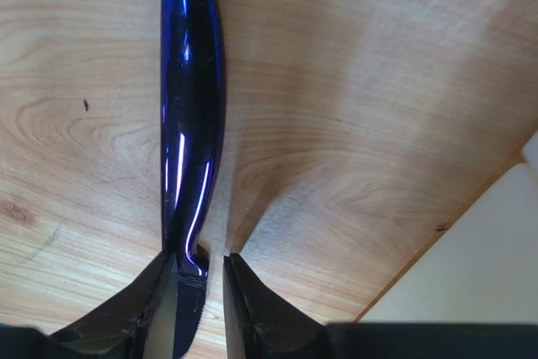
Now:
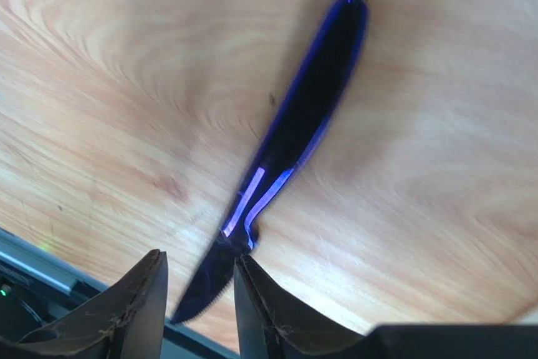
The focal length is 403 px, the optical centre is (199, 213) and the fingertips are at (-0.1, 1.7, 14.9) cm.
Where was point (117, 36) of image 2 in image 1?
out of view
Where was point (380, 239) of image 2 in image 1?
[244, 238]
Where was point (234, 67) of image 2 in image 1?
[31, 73]
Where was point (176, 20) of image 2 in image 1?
out of view
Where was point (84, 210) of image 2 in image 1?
out of view
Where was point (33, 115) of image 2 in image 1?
out of view
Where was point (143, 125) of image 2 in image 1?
out of view
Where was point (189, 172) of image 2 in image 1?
[26, 193]
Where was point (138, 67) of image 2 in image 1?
out of view
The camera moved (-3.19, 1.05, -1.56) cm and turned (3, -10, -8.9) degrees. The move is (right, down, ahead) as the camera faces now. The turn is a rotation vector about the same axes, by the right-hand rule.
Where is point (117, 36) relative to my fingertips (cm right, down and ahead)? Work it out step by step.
Match in image 1: out of view, so can't triangulate
Depth ~ 14.3 cm
Right of the camera = (x - centre x) * depth / focal length = (117 - 199) * 14.3 / 403 = -2.9 cm
Down from the camera = (y - centre y) * depth / focal length = (36 - 213) * 14.3 / 403 = -6.3 cm
Offset = (right, down, depth) - fingertips = (-2.9, -6.3, 14.3) - (-0.1, 1.7, 14.9) = (-2.8, -8.0, -0.6) cm
Between the fingers? no
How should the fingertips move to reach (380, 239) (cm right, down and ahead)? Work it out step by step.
Match in image 1: (244, 238)
Lens distortion: small
Corrected for the turn = (244, 238) rotated by (-3, 10, 8.9) degrees = (311, 273)
Parallax in x = 311 - 380 = -69 px
Pixels from centre = 311 - 199 = 112 px
Depth = (focal length * move right - pixels from centre * move ahead) / parallax = (403 * (-3.19) - 112 * (-1.56)) / (-69) = (-1285.57 - (-174.72)) / (-69) = -1110.85 / (-69) = 16.1 cm
Right of the camera = (x - centre x) * depth / focal length = (380 - 199) * 16.1 / 403 = 7.2 cm
Down from the camera = (y - centre y) * depth / focal length = (239 - 213) * 16.1 / 403 = 1.0 cm
Offset = (right, down, depth) - fingertips = (7.2, 1.0, 16.1) - (-0.1, 1.7, 14.9) = (7.3, -0.7, 1.2) cm
Between the fingers? no
